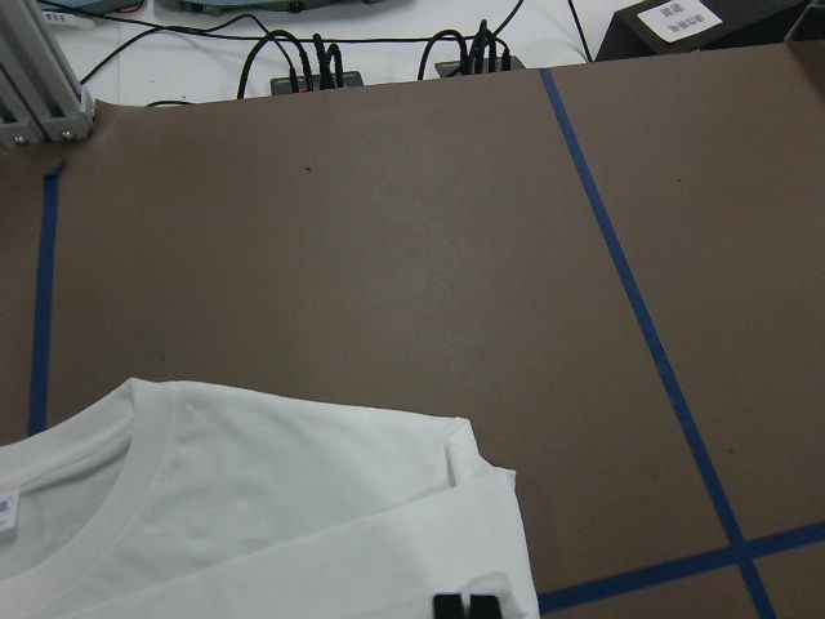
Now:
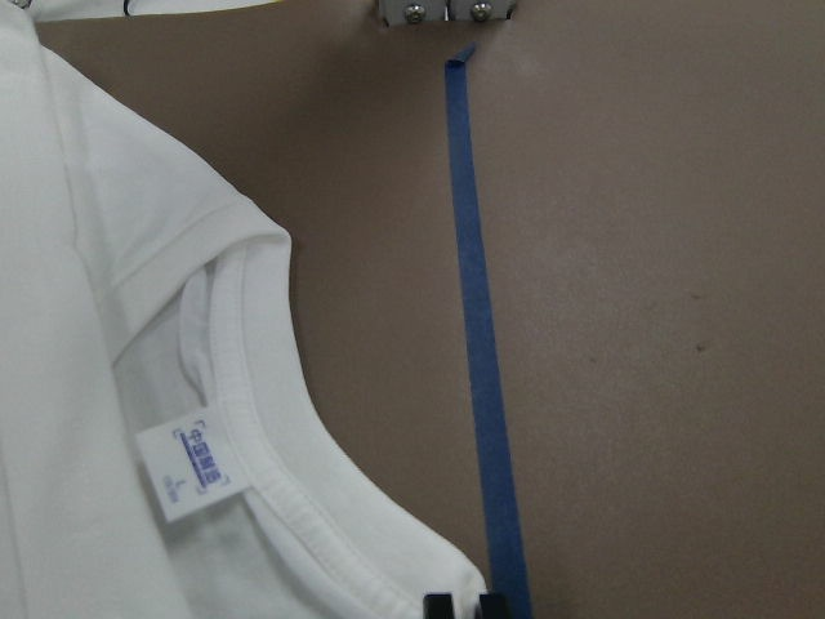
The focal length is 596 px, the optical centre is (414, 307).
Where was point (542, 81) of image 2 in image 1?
[111, 184]
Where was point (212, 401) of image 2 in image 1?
out of view
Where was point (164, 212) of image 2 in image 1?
out of view
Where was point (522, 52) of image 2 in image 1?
[102, 160]
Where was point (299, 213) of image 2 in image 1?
out of view
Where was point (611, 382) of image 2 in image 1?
[107, 385]
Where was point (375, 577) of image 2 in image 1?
out of view
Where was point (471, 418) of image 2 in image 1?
[25, 415]
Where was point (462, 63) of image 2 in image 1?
[54, 176]
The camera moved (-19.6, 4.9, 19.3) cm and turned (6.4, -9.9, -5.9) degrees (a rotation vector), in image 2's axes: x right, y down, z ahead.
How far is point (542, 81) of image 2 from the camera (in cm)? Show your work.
In image 1: (111, 184)
Lens distortion: small
Corrected for the turn = (111, 184) rotated by (-6.4, 9.9, 5.9) degrees = (245, 235)
Shift in x = 245 - 542 = -297 px
Pixels from centre = 245 - 414 = -169 px
Depth = (focal length * move right - pixels from centre * move ahead) / shift = (596 * (-19.6) - (-169) * 19.3) / (-297) = (-11681.6 - (-3261.7)) / (-297) = -8419.9 / (-297) = 28.3 cm
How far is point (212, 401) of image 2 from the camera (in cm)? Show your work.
In image 1: out of view, so can't triangulate
Depth ≈ 19.7 cm
